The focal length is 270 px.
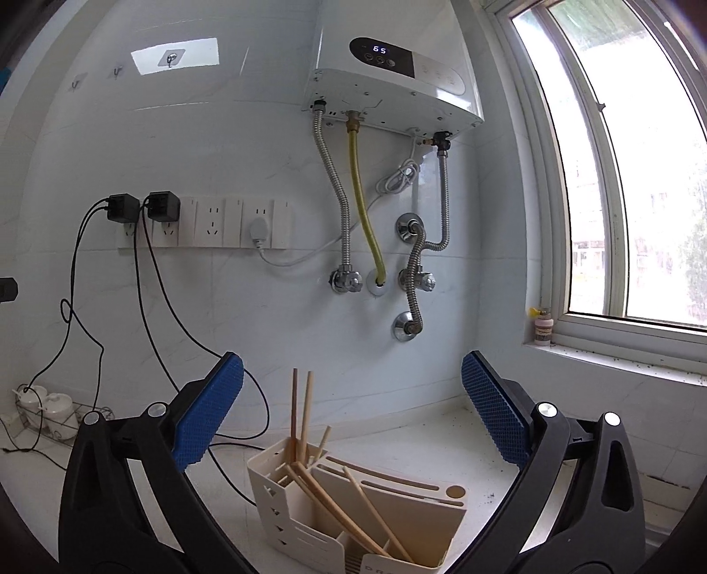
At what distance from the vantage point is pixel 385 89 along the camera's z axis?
369 mm

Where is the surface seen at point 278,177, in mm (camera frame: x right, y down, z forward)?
(-135, -191, 463)

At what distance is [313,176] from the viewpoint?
1.591 feet

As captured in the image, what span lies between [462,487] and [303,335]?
380mm

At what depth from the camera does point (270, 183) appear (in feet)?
1.505

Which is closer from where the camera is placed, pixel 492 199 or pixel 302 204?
pixel 302 204

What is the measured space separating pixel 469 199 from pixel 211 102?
2.088 ft

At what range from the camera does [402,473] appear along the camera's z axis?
402 millimetres

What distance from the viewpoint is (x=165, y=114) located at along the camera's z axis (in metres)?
0.375

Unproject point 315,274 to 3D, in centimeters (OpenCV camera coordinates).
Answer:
(-6.7, -1.1, 49.9)

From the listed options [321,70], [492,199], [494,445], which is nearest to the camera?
[321,70]

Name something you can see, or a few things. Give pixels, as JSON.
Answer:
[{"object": "cream utensil holder", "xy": [389, 525]}, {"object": "windowsill", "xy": [620, 361]}]

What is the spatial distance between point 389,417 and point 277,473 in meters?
0.380

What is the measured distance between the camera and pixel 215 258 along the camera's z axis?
436mm

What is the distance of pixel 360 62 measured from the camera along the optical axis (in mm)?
329

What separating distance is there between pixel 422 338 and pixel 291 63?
69.2cm

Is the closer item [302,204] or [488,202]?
[302,204]

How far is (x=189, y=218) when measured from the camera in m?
0.408
